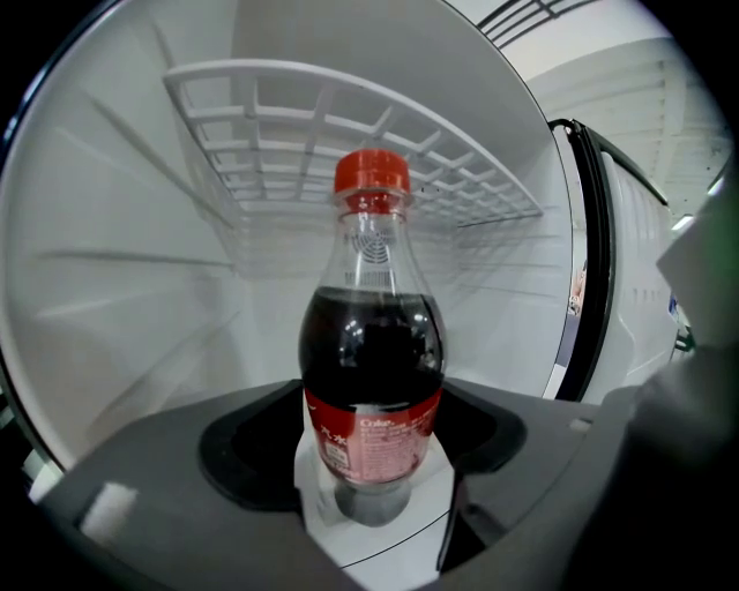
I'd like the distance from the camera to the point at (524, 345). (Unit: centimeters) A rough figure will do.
Its depth is about 21 cm.
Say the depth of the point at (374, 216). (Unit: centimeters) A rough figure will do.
The point at (374, 216) sits about 8 cm away.
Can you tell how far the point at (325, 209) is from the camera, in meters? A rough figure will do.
The depth is 0.20 m.
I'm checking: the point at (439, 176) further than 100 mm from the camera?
yes
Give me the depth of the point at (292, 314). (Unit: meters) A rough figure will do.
0.21 m, roughly.
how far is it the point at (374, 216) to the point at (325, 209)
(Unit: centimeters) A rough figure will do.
It's about 15 cm.
